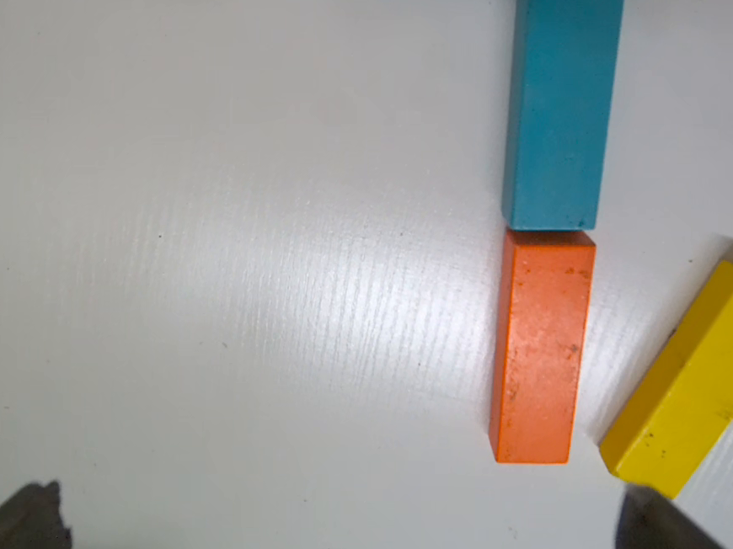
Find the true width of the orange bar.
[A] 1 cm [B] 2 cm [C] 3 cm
[C] 3 cm
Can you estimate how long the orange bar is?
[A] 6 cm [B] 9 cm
[B] 9 cm
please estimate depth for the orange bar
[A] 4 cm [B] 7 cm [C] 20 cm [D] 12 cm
[C] 20 cm
